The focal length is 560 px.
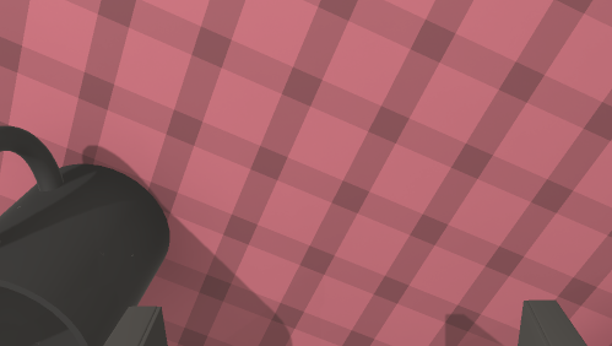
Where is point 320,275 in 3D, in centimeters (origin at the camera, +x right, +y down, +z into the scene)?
(0.8, 5.1, 28.3)

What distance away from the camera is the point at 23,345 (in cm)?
25.7

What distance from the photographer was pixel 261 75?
236mm

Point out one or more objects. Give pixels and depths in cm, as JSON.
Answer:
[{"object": "mug", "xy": [42, 254], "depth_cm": 21.4}]

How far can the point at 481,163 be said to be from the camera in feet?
0.793

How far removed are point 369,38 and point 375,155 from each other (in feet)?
0.172

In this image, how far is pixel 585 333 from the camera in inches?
10.99

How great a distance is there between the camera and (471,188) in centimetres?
24.8

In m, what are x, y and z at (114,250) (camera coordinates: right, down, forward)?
(-0.077, 0.031, 0.237)

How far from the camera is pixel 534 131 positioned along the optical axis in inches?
9.10

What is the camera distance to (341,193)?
25.8cm

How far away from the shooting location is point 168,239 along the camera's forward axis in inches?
11.11

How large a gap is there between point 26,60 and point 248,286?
0.479 ft
